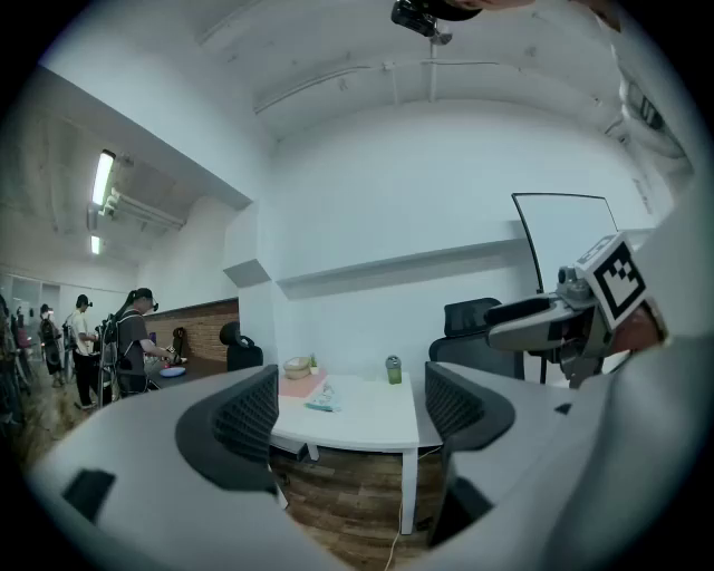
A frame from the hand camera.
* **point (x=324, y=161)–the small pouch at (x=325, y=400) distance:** 1698mm
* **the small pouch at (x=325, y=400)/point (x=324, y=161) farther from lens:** point (x=324, y=161)
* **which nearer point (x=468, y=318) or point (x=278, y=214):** point (x=468, y=318)
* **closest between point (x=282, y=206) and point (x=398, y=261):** point (x=398, y=261)
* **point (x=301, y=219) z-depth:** 1204mm
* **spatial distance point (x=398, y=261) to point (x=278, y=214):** 1042mm
